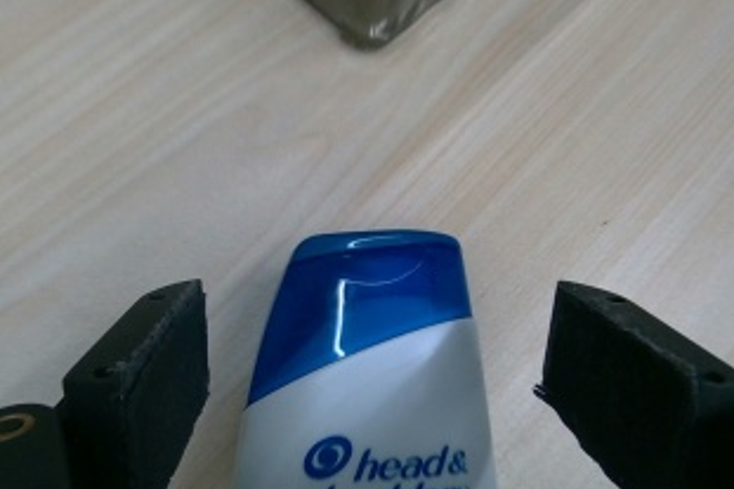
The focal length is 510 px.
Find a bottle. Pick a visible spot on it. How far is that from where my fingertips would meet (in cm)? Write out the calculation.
Where the fingertips would meet: pixel (379, 308), depth ~ 11.2 cm
Bottle: pixel (364, 409), depth ~ 10.0 cm
Forward = object depth - fingertip depth = 10.0 - 11.2 = -1.2 cm
Right of the fingertips ~ -0.4 cm
Down from the fingertips ~ 1.9 cm
Distance = sqrt(forward**2 + right**2 + down**2) = sqrt((-1.2)**2 + (-0.4)**2 + 1.9**2) = 2.3 cm
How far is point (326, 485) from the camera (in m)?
0.098
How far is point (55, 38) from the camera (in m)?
0.154
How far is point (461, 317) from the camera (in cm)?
11.0
